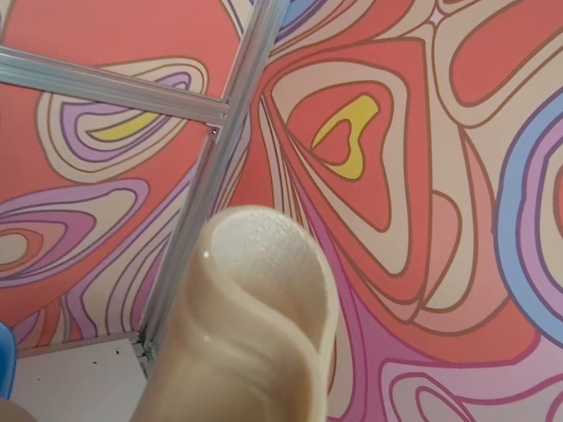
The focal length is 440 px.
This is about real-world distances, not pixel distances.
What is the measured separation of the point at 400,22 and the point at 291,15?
0.19 metres

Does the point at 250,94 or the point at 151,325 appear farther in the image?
the point at 151,325

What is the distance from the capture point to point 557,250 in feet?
1.13

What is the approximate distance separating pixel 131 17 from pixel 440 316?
1.589ft

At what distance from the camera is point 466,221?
40.4cm

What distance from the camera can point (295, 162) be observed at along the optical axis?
23.33 inches

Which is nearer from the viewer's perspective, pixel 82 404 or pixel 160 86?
pixel 160 86

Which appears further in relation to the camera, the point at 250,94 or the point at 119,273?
the point at 119,273

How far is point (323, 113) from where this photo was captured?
1.817ft

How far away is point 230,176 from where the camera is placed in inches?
27.89

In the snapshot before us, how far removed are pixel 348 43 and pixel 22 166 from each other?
1.463 ft

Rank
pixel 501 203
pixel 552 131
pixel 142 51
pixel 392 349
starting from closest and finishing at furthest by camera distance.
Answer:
1. pixel 552 131
2. pixel 501 203
3. pixel 392 349
4. pixel 142 51

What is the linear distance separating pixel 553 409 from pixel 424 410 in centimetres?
12.3

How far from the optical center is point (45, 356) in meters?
0.74

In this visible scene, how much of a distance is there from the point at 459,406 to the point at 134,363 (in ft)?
1.94

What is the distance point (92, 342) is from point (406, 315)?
1.984 ft

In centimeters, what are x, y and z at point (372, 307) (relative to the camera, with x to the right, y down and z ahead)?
(10.3, 10.1, 48.6)

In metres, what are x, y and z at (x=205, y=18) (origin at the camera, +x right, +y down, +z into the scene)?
(-0.102, -0.244, 0.596)

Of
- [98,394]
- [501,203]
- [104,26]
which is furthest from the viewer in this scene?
[98,394]

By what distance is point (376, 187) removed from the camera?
487mm

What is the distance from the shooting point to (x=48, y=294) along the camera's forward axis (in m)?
0.71

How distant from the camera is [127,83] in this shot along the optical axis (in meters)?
0.57

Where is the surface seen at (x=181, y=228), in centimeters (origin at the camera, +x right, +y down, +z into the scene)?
(-17.4, 2.8, 77.7)
